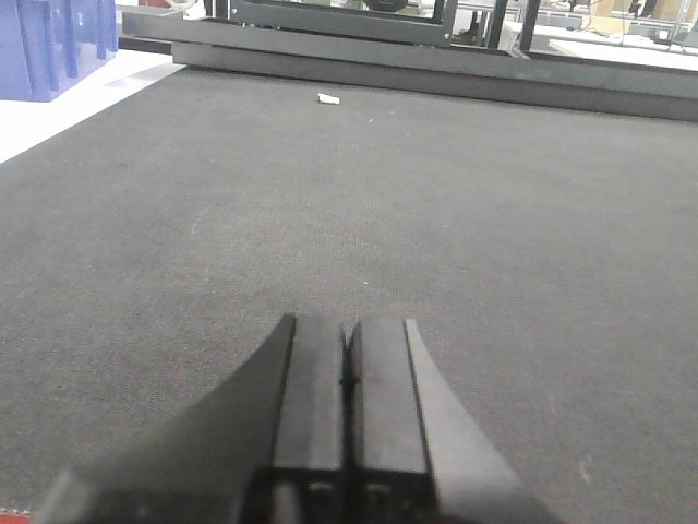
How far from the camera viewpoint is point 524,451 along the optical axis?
0.861 feet

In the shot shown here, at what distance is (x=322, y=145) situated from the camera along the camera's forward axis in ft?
2.18

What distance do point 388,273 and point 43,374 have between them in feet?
0.76

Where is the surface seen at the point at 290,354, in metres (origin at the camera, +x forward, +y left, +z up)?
(0.098, 0.009, -0.021)

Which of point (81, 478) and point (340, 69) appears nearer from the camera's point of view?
point (81, 478)

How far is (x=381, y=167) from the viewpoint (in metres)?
0.61

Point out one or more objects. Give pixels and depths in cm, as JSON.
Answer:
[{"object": "mat", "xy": [490, 218], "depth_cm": 51.1}, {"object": "blue bin", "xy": [55, 44], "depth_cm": 81.3}]

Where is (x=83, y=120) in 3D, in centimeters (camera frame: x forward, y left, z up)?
(67.1, 31.7, 14.4)

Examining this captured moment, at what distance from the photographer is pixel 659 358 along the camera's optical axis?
0.34 m

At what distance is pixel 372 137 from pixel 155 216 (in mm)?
349

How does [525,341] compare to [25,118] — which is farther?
[25,118]

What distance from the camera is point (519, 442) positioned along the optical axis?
0.27 metres

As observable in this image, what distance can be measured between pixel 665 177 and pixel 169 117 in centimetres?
63.6

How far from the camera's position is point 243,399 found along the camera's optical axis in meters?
0.08

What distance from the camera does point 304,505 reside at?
0.07m

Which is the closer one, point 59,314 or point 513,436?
point 513,436

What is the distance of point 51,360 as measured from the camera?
0.28 meters

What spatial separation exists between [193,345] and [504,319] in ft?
0.66
